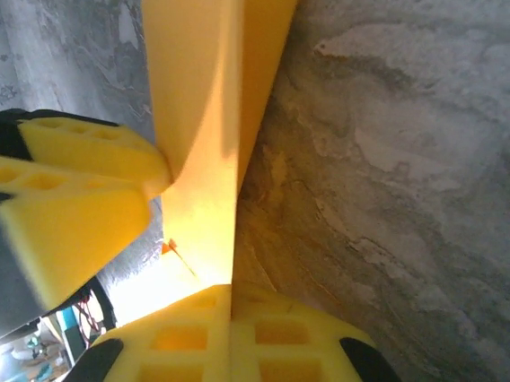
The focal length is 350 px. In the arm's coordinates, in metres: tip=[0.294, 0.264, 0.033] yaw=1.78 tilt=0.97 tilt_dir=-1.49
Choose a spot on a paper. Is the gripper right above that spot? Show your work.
Paper: pixel (217, 31)
Going straight down, the gripper lands at: (285, 273)
Offset right in the image ≈ -0.013 m
Offset up in the image ≈ 0.067 m
Image right, in the arm's axes = (cos(yaw), sin(yaw)) = (cos(1.78), sin(1.78)) = (-0.208, 0.978)
Image up, in the arm's axes = (-sin(yaw), cos(yaw)) = (-0.978, -0.208)
Move = offset right × image right + offset up × image up = -0.013 × (-0.208, 0.978) + 0.067 × (-0.978, -0.208) = (-0.063, -0.027) m
New position = tip + move = (0.294, 0.264) + (-0.063, -0.027) = (0.231, 0.237) m
Length of the move = √((-0.063)² + (-0.027)²) = 0.069 m
Lined up (within 0.02 m)? 0.069 ≥ 0.02, so no
